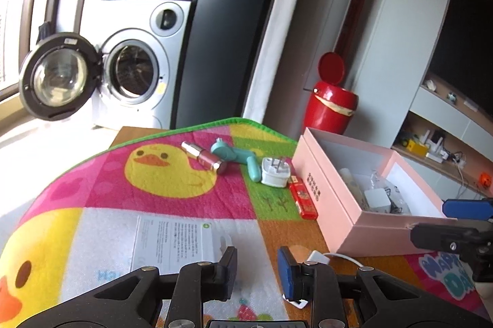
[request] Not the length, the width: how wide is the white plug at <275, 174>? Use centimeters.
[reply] Close to 4 centimeters.
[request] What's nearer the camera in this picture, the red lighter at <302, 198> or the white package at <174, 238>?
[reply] The white package, by the look of it.
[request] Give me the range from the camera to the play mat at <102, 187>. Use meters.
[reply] Roughly 0.26 meters from the viewpoint.
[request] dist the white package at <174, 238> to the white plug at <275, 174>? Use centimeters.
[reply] They're about 18 centimeters apart.
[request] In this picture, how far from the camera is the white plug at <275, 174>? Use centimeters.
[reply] Approximately 34 centimeters.
